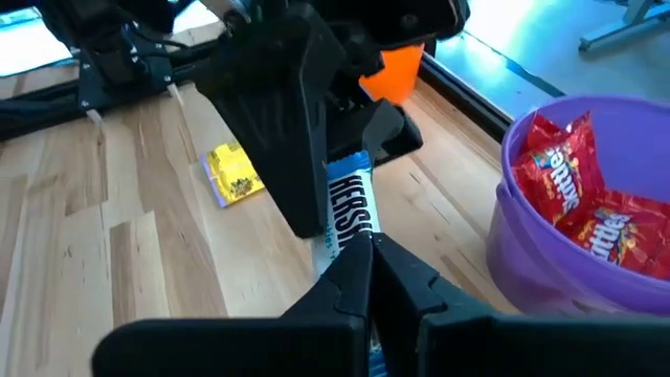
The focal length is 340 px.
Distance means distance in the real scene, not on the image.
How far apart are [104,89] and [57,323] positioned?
0.314 meters

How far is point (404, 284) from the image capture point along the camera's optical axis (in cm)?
7.1

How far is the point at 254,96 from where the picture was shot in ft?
0.447

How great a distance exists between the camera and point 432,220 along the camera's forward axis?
0.317 m

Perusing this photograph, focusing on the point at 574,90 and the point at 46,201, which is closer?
the point at 46,201

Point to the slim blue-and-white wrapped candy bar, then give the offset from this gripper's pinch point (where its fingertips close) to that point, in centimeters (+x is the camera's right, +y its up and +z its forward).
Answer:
[348, 204], offset (-0.8, 1.3, 1.4)

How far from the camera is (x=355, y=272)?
0.248 ft

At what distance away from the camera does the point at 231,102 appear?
5.40 inches

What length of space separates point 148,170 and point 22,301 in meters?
0.161

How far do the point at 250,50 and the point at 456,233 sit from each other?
0.803 ft

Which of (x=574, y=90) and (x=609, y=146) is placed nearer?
(x=609, y=146)

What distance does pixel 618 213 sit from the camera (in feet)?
0.782

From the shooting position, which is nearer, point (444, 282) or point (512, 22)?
point (444, 282)

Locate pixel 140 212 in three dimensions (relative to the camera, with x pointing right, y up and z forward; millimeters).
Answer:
(-207, -24, 348)

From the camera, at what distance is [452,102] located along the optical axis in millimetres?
419

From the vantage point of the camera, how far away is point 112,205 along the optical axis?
357 mm

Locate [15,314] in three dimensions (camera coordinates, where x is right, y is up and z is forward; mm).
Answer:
(-277, -106, 286)

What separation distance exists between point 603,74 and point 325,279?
2352mm
